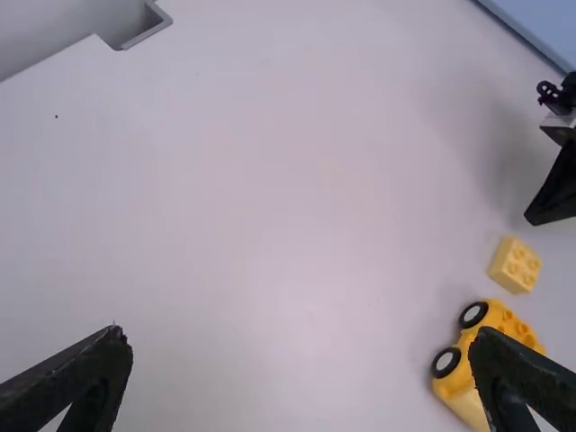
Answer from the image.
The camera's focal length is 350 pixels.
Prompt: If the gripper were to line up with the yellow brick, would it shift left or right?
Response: right

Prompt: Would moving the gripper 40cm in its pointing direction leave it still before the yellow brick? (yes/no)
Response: No.

